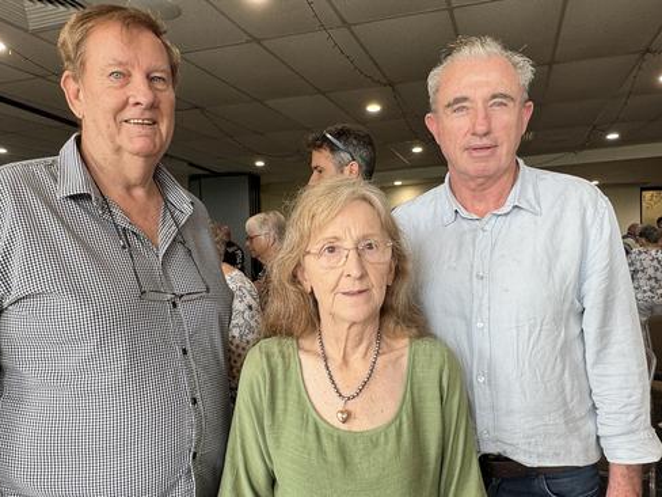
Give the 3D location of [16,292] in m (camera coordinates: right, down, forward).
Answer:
(-0.61, 0.09, 0.98)

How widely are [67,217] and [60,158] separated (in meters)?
0.18

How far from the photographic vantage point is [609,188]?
44.6 feet

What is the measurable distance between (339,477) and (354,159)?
1.22m

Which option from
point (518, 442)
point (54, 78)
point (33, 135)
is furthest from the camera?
point (33, 135)

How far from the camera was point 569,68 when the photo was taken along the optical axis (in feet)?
17.1

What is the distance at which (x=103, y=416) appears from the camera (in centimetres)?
102

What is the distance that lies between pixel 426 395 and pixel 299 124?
5899 millimetres

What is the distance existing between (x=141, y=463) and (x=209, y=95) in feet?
16.0

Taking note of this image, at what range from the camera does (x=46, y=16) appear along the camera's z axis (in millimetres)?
3222

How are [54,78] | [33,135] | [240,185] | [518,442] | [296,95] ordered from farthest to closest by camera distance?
[240,185] → [33,135] → [296,95] → [54,78] → [518,442]

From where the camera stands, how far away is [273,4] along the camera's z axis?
11.5 feet

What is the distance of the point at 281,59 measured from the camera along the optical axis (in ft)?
14.8

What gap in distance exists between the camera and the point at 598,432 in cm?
139

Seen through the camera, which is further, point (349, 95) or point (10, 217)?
point (349, 95)

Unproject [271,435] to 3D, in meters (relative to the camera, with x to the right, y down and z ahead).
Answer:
(-0.13, 0.42, 1.18)

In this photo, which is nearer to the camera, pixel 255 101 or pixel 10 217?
pixel 10 217

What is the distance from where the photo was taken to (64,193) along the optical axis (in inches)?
43.0

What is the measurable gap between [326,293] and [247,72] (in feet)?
13.2

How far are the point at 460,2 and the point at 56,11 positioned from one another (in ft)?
8.56

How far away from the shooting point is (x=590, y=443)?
1.40m

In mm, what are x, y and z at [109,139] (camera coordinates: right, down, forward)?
(-500, -246, 1153)

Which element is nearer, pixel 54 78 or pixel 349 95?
pixel 54 78
